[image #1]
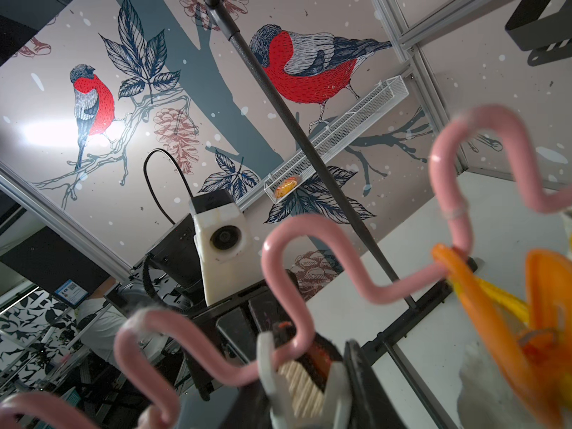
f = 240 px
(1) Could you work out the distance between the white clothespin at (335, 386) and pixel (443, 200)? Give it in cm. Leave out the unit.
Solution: 6.5
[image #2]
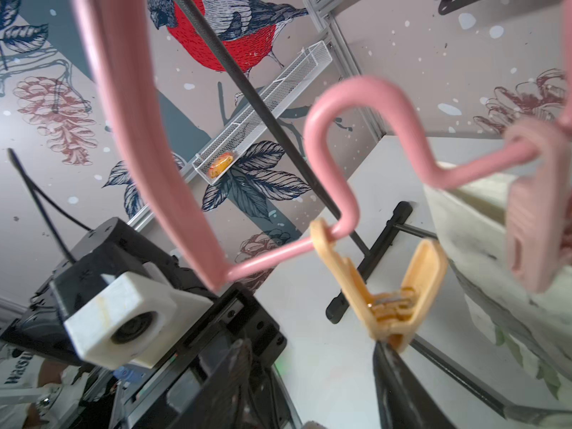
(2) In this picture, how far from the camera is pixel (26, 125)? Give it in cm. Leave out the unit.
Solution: 53.9
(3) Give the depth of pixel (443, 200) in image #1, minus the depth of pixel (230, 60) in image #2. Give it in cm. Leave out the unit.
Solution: -23.0
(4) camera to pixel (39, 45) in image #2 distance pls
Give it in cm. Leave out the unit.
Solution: 51.5
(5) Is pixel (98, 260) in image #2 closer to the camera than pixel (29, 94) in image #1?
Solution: Yes
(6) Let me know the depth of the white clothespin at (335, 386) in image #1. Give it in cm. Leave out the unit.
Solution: 7.3
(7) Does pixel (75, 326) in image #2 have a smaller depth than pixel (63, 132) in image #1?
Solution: Yes
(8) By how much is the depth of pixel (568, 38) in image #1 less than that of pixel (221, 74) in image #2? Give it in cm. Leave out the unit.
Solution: 41.8
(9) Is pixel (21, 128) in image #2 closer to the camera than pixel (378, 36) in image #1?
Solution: Yes
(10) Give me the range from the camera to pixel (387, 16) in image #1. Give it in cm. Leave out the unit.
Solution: 61.8
